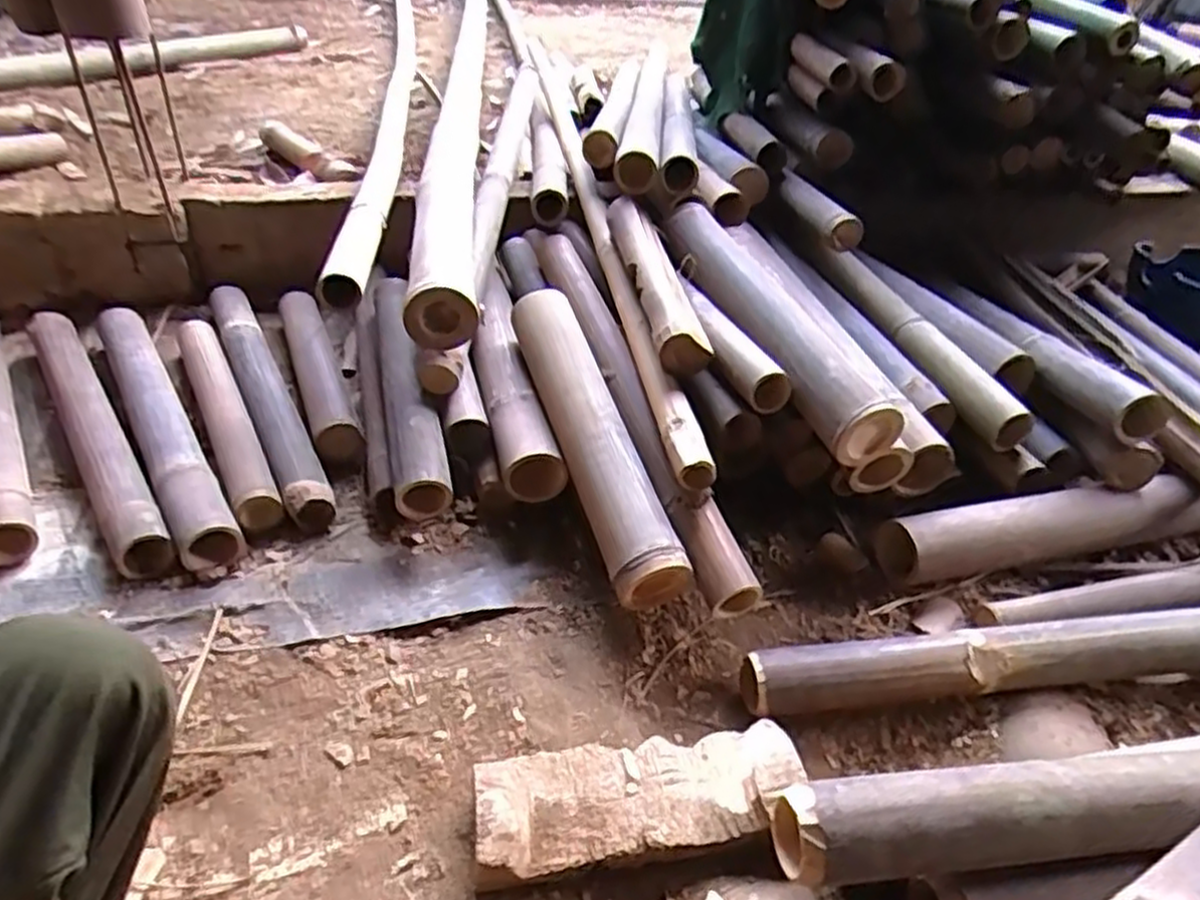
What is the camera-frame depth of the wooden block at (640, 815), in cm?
69.3
